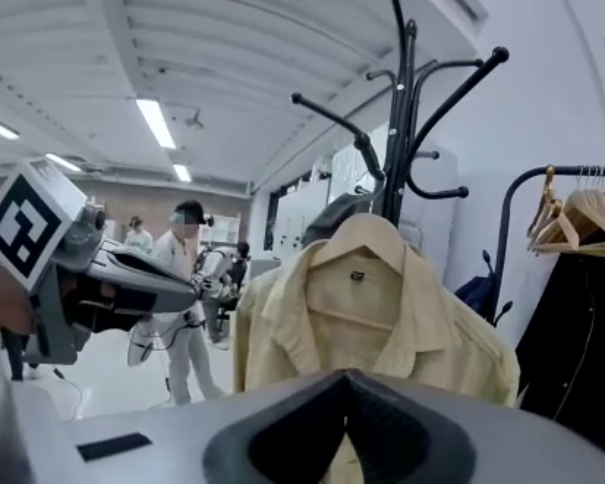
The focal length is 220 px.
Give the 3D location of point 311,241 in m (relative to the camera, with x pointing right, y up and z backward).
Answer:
(0.015, 0.001, -0.386)

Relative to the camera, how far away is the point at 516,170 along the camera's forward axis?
574mm

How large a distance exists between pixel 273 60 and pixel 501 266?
2.029 meters

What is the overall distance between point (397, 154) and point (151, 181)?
5300 mm

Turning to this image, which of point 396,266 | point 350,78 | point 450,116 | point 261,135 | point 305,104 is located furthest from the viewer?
point 261,135

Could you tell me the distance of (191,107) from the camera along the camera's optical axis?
2.237m

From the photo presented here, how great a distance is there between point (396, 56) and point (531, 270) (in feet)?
4.935

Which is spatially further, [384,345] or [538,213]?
[538,213]

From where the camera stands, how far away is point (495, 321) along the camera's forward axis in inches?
17.41

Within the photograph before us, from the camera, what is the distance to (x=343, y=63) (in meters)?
1.447

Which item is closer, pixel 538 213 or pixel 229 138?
pixel 538 213

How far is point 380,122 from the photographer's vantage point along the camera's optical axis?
1.418 m

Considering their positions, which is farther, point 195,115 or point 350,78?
point 195,115

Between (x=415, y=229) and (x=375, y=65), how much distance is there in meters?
1.431

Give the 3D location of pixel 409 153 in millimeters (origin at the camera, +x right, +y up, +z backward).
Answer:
(163, 144, -311)

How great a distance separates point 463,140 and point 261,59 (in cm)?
163.0

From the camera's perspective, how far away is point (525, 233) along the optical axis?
538mm

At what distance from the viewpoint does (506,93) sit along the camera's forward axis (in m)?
0.602

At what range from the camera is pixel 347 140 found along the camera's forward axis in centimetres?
182.1

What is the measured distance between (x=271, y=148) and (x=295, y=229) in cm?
244.7

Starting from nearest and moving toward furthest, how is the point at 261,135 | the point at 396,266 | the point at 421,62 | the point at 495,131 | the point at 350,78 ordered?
the point at 396,266 → the point at 495,131 → the point at 421,62 → the point at 350,78 → the point at 261,135

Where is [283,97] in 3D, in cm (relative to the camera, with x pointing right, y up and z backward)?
(-23.3, 142.6, -204.3)

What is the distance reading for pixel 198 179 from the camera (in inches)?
174.02
